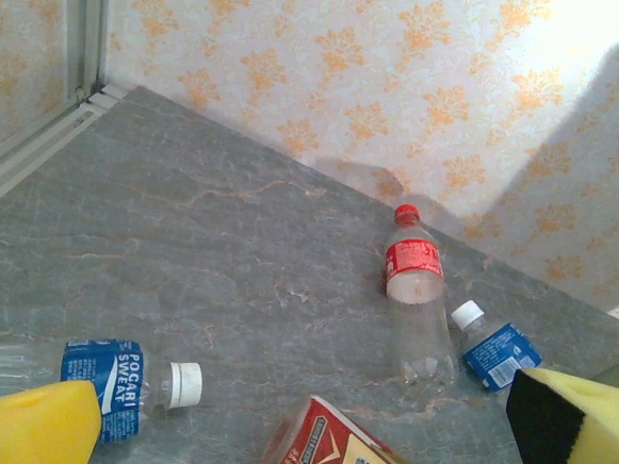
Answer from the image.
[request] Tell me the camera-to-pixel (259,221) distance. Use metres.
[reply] 0.480 m
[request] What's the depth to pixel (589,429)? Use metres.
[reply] 0.068 m
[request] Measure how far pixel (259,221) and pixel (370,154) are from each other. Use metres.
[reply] 0.183 m
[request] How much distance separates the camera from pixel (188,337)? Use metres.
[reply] 0.356 m
